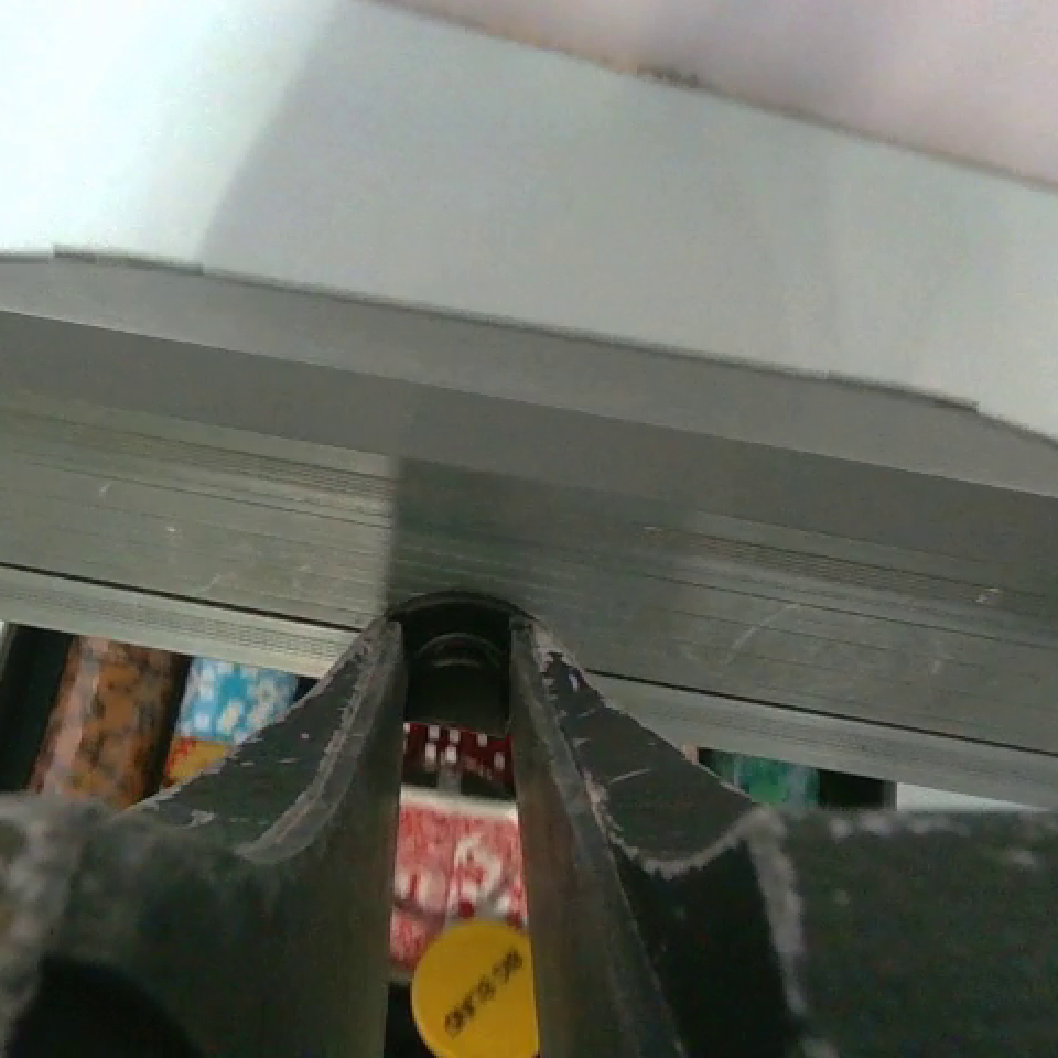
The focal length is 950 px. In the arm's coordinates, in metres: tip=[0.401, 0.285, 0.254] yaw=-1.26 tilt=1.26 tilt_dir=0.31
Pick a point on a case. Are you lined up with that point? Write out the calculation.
Case: pixel (157, 452)
Where the gripper would land if lowered straight down: (456, 641)
Gap right in the picture ≈ -0.046 m
Gap up in the picture ≈ 0.026 m
Picture right, in the arm's axes = (cos(yaw), sin(yaw)) = (cos(-1.26), sin(-1.26)) = (0.306, -0.952)
Picture up, in the arm's axes = (-sin(yaw), cos(yaw)) = (0.952, 0.306)
Move = gap right · picture right + gap up · picture up = -0.046 · (0.306, -0.952) + 0.026 · (0.952, 0.306) = (0.011, 0.052) m
New position = tip + move = (0.401, 0.285) + (0.011, 0.052) = (0.412, 0.337) m
Length of the move = √(0.011² + 0.052²) = 0.053 m
Lined up (within 0.02 m)? 0.053 ≥ 0.02, so no
